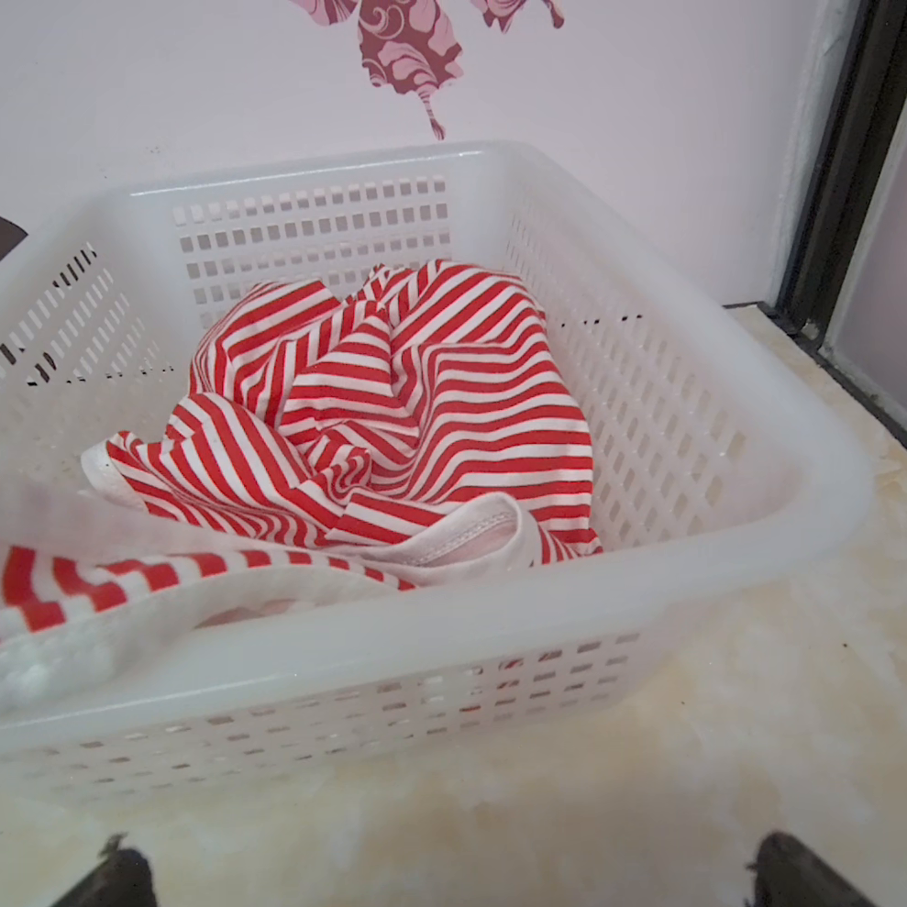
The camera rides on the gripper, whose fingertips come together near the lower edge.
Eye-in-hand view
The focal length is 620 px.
- closer_to_gripper the white perforated basket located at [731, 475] vs the fabric located at [370, 410]: the white perforated basket
